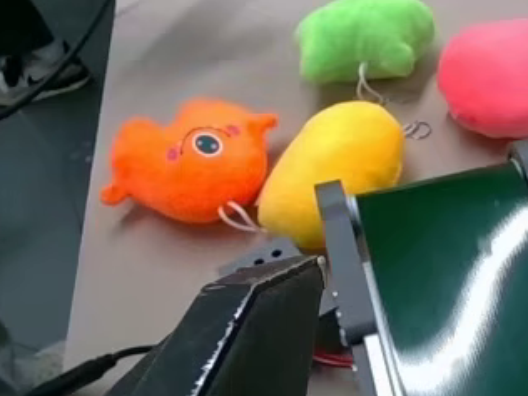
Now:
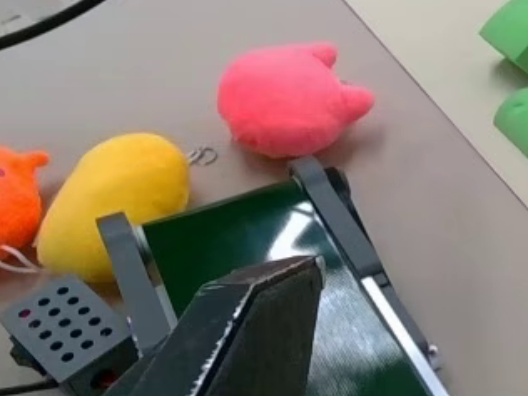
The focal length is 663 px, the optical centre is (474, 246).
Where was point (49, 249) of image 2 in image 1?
[268, 210]
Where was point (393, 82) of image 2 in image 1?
out of view
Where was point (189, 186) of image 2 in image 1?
[403, 160]
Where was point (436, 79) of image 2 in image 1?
out of view
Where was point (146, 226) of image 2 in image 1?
[359, 197]
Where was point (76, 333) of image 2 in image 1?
hidden
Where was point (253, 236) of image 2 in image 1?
[464, 219]
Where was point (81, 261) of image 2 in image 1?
[296, 225]
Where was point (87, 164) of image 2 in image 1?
[311, 129]
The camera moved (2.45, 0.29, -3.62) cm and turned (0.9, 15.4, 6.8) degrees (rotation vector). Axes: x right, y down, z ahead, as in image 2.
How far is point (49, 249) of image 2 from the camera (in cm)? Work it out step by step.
In image 1: (268, 210)
Lens distortion: small
Corrected for the turn = (268, 210) rotated by (-0.9, -15.4, -6.8) degrees = (47, 256)
Shift in y = 256 - 249 = 7 px, too small to triangulate
Depth ≈ 36.1 cm
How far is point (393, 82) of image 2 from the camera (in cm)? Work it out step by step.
In image 1: out of view, so can't triangulate
Depth ≈ 56.2 cm
